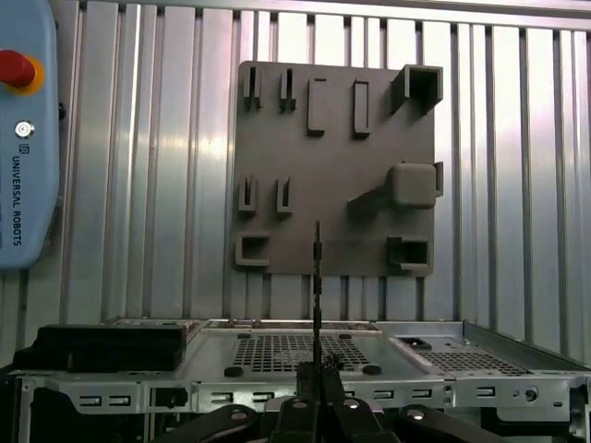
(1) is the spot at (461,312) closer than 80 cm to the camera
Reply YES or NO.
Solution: YES.
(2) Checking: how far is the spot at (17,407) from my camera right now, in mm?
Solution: 192
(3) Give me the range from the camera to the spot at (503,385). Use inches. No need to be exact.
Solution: 8
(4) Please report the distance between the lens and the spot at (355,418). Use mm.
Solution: 107
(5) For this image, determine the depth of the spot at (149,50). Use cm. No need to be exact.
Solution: 38
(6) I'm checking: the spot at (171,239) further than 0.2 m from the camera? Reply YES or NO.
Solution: YES.
